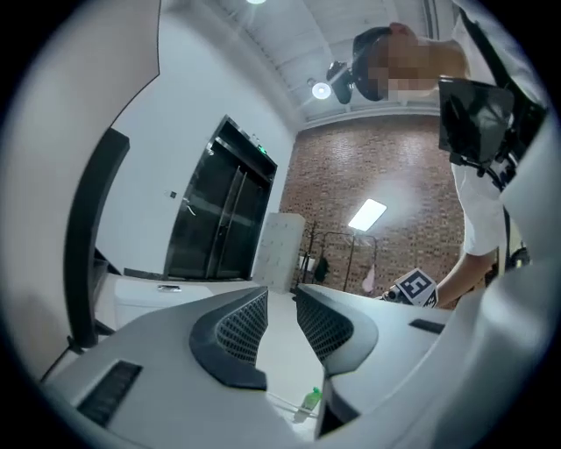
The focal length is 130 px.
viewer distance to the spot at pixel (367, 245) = 2.38 m
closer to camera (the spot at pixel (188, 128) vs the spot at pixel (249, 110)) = The spot at pixel (188, 128)
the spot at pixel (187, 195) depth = 1.88 m
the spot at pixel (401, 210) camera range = 2.17 m
